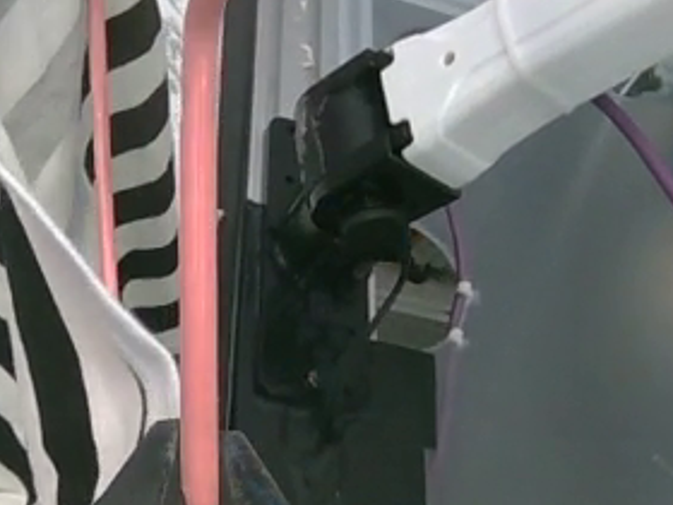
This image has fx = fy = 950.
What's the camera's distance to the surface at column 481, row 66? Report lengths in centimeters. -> approximately 44.5 centimeters
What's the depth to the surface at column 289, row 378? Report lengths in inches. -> approximately 21.4 inches
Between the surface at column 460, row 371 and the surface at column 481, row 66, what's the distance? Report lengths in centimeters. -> approximately 22.5 centimeters
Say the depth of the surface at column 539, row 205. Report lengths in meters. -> approximately 0.706 meters
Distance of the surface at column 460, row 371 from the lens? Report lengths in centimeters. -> approximately 60.4 centimeters
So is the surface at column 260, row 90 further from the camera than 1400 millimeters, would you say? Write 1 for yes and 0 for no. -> 0
